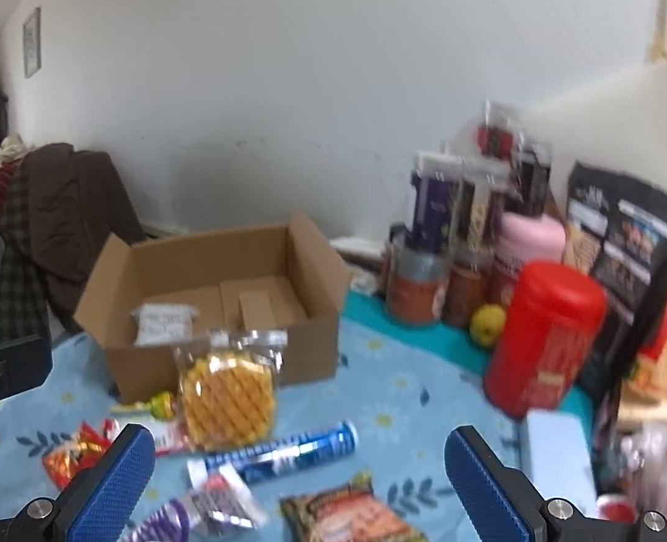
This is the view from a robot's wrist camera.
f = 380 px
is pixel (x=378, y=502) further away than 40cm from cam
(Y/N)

N

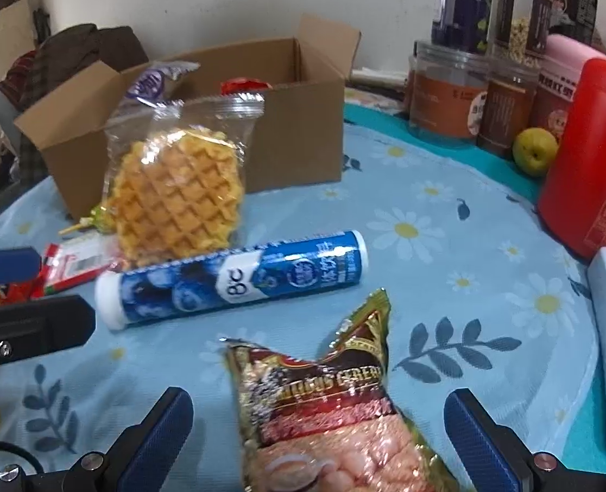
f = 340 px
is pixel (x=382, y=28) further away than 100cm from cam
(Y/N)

N

